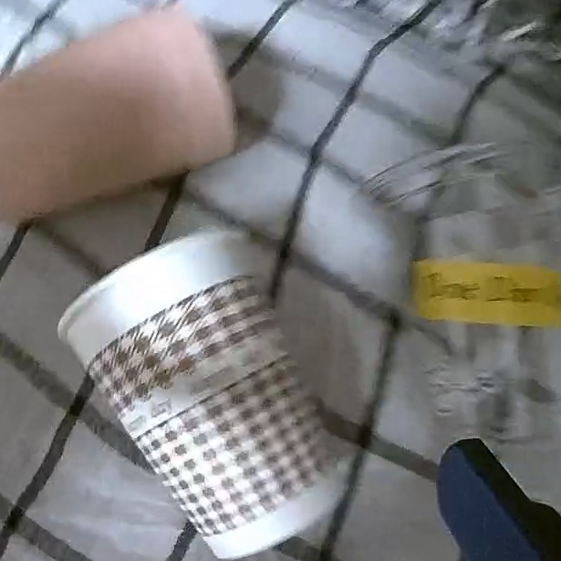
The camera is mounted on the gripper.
[request] If a crop mistakenly cut the checked paper cup seen at (x=180, y=337) out of the photo, which half was removed, right or left?
[reply] Left.
[request] To tow the pink cup seen at (x=129, y=106) further from the centre of the photo, which side of it should the rope be tied to, right or left?
[reply] Left.
